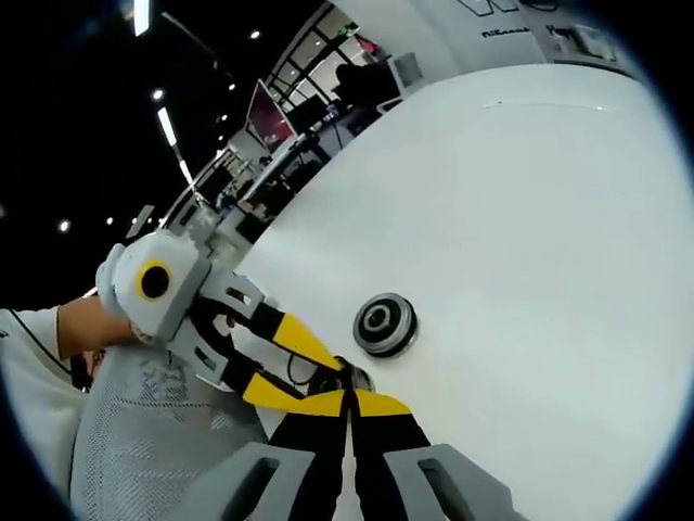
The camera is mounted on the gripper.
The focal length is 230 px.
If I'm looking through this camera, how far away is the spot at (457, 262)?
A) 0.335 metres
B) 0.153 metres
B) 0.153 metres
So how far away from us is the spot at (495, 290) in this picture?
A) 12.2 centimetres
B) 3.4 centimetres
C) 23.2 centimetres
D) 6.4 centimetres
A) 12.2 centimetres
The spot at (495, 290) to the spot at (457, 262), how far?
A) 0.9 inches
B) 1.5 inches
B) 1.5 inches
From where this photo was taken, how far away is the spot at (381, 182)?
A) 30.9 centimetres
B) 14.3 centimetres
A) 30.9 centimetres
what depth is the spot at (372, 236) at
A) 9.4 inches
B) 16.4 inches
A) 9.4 inches
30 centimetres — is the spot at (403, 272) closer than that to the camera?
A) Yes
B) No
A) Yes
